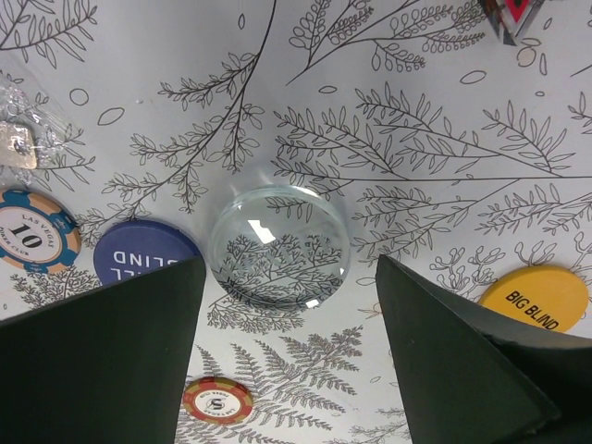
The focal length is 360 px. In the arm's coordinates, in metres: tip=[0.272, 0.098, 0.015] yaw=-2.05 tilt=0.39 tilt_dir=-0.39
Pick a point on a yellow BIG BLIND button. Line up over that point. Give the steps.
Yellow BIG BLIND button: at (546, 296)
Where the gripper would land: (289, 257)
Error right in the image ≈ 0.114 m
Error up in the image ≈ -0.020 m
Image right, in the arm's axes = (cos(yaw), sin(yaw)) = (cos(-2.05), sin(-2.05)) = (-0.461, -0.887)
Image up, in the arm's axes = (-sin(yaw), cos(yaw)) = (0.887, -0.461)
Move = error right · image right + error up · image up = 0.114 · (-0.461, -0.887) + (-0.020) · (0.887, -0.461) = (-0.070, -0.092) m
New position = tip + move = (0.272, 0.098) + (-0.070, -0.092) = (0.202, 0.006) m
Length of the move = √((-0.070)² + (-0.092)²) = 0.116 m
Lined up before moving (within 0.02 m)? 0.116 ≥ 0.02, so no
